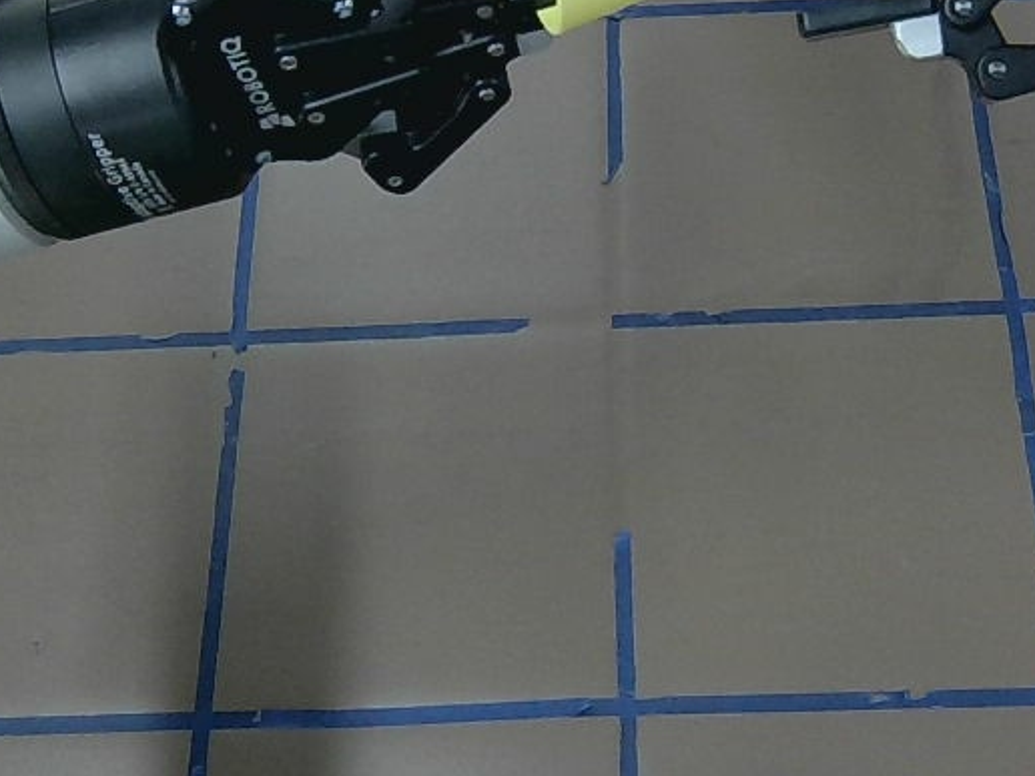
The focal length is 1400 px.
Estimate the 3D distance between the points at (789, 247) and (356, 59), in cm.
52.9
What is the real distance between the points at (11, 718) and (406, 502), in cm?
25.4
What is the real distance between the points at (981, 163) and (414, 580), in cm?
45.1
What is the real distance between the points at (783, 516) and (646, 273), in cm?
18.1
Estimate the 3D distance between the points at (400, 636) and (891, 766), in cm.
28.4
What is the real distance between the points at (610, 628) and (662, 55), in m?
0.398
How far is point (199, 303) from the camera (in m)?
0.904
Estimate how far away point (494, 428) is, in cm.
86.1
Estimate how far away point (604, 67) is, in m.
0.962
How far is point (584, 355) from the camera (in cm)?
87.4
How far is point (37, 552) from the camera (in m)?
0.838
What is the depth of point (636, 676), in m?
0.793
